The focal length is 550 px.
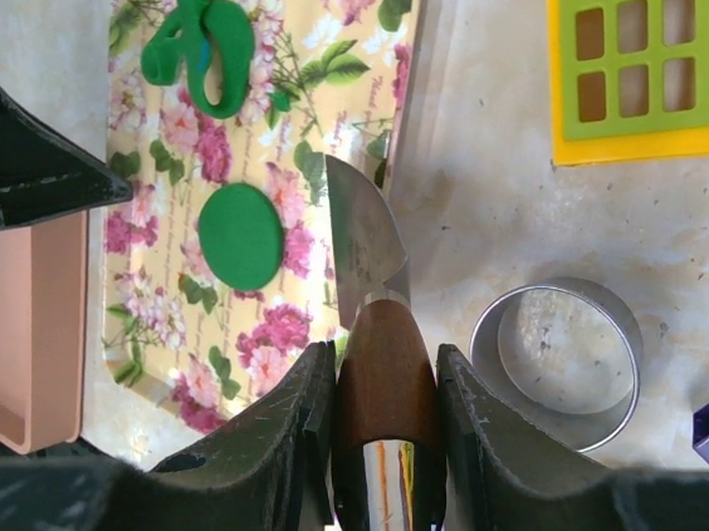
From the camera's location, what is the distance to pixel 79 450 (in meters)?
0.48

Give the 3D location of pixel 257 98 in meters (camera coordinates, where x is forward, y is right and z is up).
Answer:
(0.312, -0.054, 0.093)

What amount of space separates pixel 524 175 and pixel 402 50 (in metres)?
0.08

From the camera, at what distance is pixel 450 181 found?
0.26 metres

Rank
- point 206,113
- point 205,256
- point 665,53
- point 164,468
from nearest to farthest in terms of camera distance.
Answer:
point 164,468
point 665,53
point 206,113
point 205,256

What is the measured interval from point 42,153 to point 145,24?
4.08 inches

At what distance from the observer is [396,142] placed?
267 mm

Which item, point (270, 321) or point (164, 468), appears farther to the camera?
point (270, 321)

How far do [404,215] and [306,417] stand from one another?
194 millimetres

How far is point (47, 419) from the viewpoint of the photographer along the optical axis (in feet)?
1.49

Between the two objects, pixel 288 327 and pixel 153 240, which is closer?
pixel 288 327

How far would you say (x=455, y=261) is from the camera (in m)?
0.27

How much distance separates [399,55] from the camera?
262mm

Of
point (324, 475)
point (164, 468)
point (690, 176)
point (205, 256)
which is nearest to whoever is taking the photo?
point (164, 468)

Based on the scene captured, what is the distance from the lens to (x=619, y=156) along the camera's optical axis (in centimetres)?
18.8

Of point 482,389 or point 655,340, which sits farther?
point 655,340

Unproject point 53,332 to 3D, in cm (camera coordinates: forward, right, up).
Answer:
(43.1, -22.7, -5.1)

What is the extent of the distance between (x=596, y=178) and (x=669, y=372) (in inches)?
3.47

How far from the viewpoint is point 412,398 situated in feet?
0.38

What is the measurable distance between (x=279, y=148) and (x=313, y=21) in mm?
68

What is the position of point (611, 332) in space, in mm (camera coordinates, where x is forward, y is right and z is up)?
(229, 113, -29)

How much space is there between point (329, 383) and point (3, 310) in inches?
18.50

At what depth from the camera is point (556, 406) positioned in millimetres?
247
